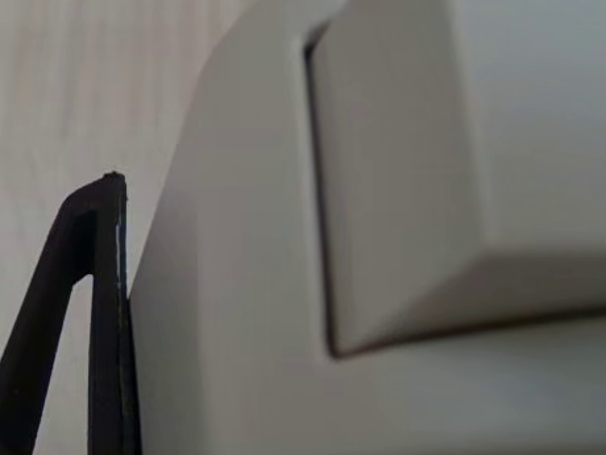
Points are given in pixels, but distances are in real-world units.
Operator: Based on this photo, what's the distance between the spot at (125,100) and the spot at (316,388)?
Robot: 19.0 centimetres.
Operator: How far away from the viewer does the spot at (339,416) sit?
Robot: 6.0 centimetres.
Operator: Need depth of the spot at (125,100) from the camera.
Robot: 23.9 centimetres.
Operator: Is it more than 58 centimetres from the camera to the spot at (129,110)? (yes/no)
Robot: No.
